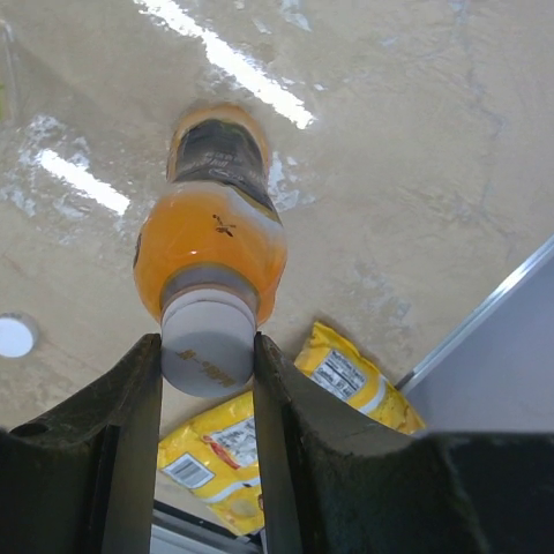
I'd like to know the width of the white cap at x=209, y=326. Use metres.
Close to 0.027 m.

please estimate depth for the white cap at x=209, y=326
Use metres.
0.132 m or so.

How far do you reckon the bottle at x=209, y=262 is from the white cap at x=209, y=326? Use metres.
It's about 0.023 m.

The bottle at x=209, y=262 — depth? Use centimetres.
Roughly 14.6 cm from the viewpoint.

